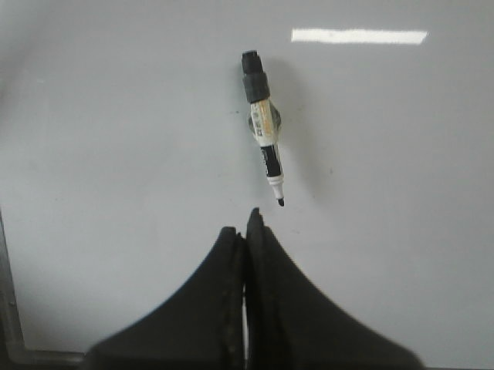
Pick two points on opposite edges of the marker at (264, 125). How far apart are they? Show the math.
Physical size ≈ 12.0 cm
Endpoints: (255, 51), (274, 193)
Size in the image = √((274 - 255)² + (193 - 51)²) = 143 px
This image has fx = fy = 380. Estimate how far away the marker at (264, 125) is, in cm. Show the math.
Distance = focal length × physical size / size in the image = 380 × 12.0 / 143 = 31.9 cm
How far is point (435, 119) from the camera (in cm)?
33.3
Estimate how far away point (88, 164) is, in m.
0.358
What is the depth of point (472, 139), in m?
0.337
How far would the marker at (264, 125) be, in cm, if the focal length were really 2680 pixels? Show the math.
Distance = focal length × physical size / size in the image = 2680 × 12.0 / 143 = 224.9 cm
